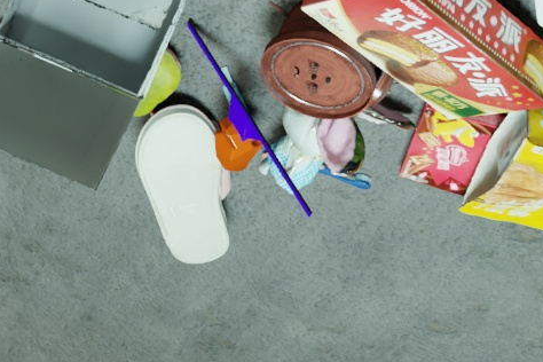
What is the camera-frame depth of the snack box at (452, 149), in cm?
114.8
